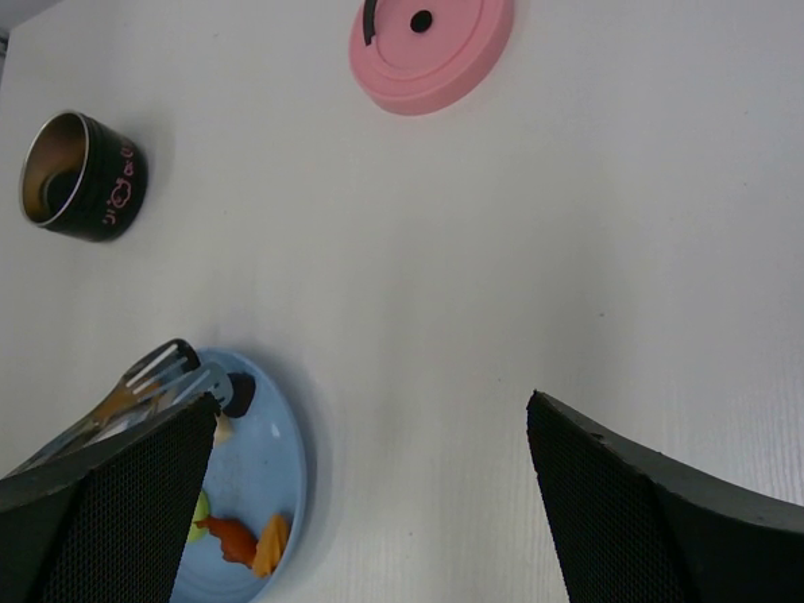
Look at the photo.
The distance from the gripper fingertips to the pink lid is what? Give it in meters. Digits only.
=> 0.304
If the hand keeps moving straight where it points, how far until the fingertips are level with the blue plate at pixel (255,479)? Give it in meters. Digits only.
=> 0.088
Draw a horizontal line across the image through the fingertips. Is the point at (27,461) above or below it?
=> below
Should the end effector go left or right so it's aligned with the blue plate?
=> left
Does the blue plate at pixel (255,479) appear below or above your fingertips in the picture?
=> below
